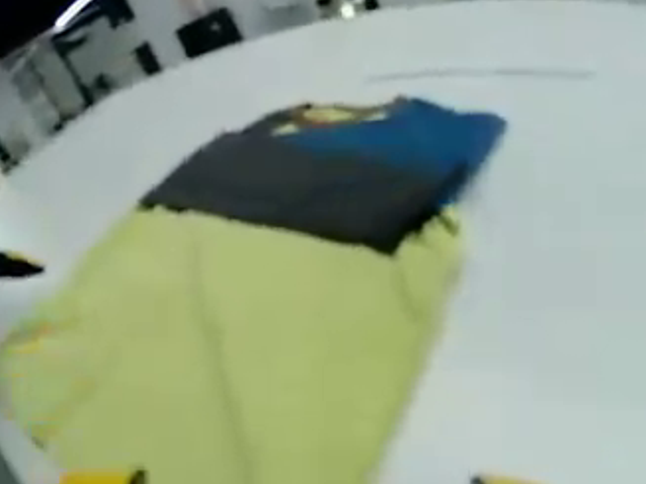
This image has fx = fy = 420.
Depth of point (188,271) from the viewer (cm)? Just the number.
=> 29.0
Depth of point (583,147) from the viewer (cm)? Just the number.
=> 27.2
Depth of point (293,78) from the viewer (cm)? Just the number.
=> 64.5
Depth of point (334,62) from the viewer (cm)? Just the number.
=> 64.7
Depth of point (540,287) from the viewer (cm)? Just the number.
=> 19.0
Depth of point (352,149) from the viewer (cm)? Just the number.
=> 35.0
